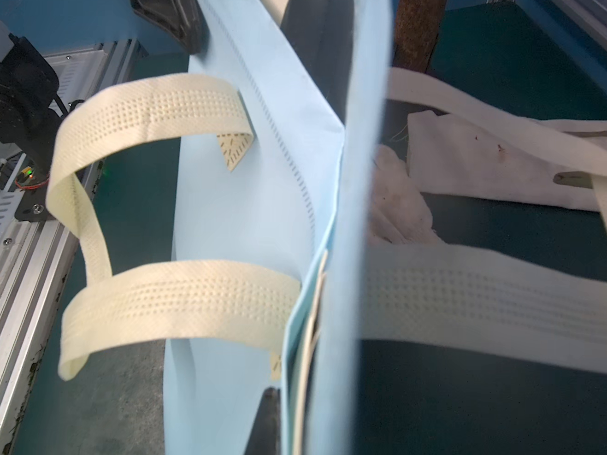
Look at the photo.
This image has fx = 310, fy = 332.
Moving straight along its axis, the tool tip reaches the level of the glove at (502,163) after 0.311m.
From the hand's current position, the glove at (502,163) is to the right.
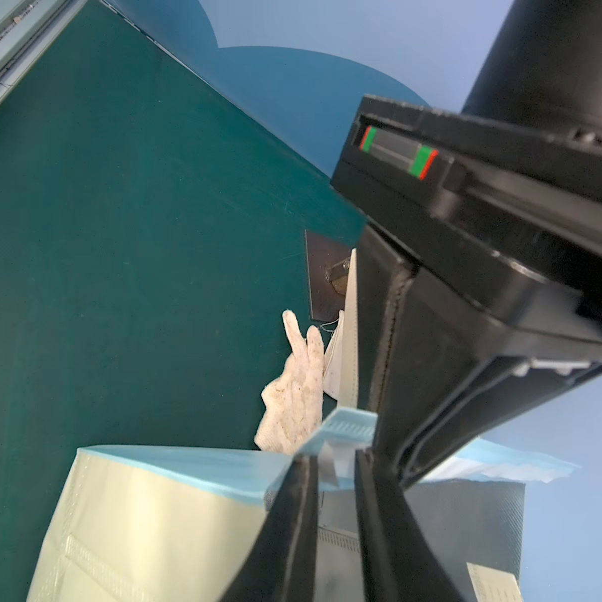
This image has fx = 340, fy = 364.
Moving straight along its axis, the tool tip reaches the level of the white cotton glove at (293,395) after 0.269m.
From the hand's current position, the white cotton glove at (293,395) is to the left.
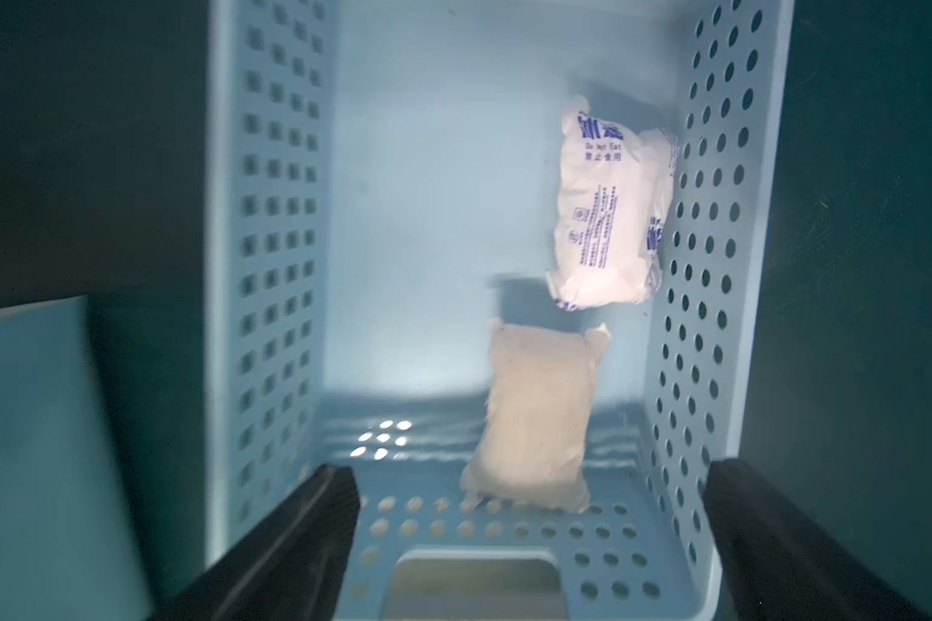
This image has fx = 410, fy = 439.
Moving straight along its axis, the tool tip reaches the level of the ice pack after 0.134m.
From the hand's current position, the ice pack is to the right.
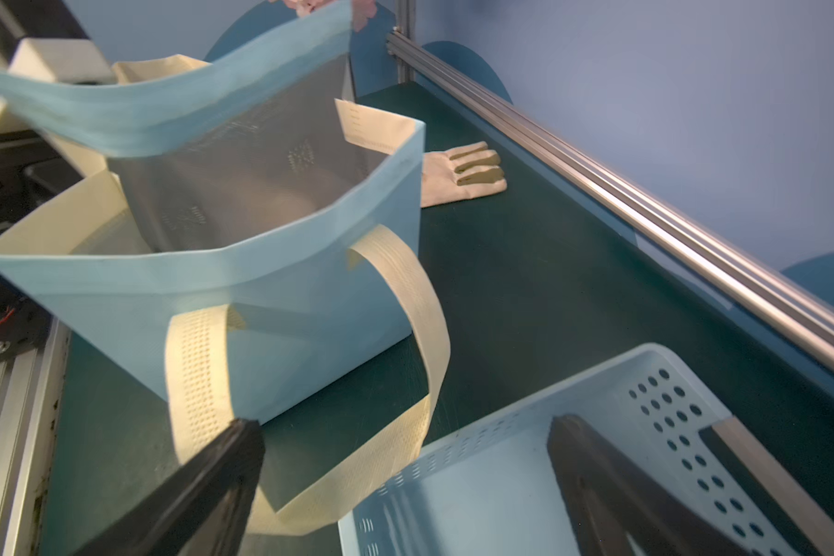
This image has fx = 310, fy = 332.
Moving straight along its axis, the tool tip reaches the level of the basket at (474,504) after 0.097m.
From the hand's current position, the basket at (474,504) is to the right.
